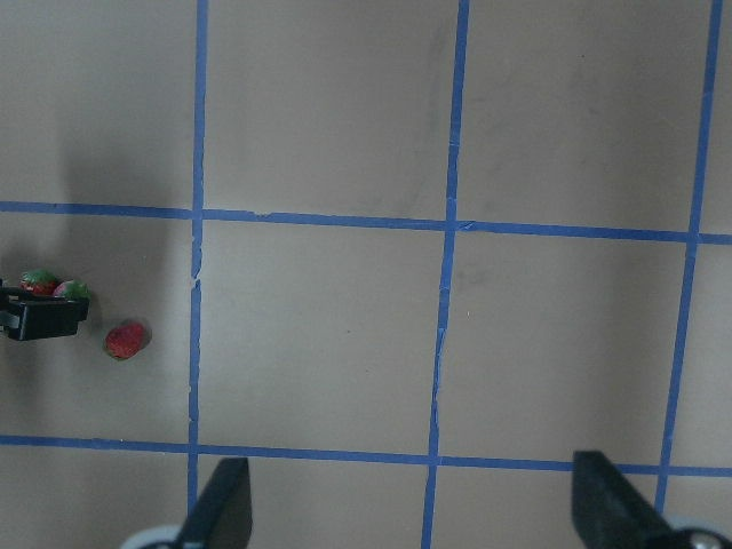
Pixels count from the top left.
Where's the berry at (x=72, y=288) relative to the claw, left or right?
That's left.
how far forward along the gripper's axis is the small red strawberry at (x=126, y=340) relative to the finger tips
About 33.6 cm, forward only.
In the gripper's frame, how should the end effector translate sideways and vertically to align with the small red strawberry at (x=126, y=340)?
It's 24.4 cm left and 3.8 cm down.
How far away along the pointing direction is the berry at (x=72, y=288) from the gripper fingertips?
Roughly 33.6 cm.
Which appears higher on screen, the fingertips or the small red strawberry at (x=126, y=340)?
The small red strawberry at (x=126, y=340) is higher in the 2D image.
